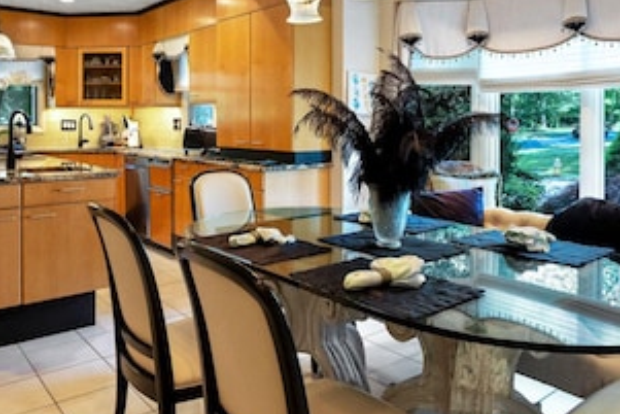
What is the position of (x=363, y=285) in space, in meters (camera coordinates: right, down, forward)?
(0.15, 0.22, 1.73)

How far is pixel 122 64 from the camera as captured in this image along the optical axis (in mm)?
6308

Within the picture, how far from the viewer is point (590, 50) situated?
12.0ft

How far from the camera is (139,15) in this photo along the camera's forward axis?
6.19 metres

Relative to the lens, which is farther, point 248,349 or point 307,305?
point 307,305

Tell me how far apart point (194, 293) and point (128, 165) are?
4559mm

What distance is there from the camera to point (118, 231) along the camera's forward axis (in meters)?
1.79

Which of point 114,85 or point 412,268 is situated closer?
point 412,268

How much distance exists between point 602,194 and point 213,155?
3057mm

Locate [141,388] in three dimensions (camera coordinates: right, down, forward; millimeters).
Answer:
(-587, 600, 1951)

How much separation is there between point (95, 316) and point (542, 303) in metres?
2.79

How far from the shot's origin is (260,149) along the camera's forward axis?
14.8 ft

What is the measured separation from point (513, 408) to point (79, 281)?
246 cm

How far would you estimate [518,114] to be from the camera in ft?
13.5

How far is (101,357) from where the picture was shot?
303cm

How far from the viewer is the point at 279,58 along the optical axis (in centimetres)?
417

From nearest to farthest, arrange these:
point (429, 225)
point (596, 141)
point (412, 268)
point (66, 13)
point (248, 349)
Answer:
1. point (248, 349)
2. point (412, 268)
3. point (429, 225)
4. point (596, 141)
5. point (66, 13)

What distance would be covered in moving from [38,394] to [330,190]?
8.35 ft

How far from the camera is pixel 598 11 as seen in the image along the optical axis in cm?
342

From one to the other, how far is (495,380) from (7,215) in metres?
2.61

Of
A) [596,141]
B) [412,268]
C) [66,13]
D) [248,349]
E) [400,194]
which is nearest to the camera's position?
[248,349]

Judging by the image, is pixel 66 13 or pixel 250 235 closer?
pixel 250 235

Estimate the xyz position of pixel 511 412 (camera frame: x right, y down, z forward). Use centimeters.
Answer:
(64, 64, 194)
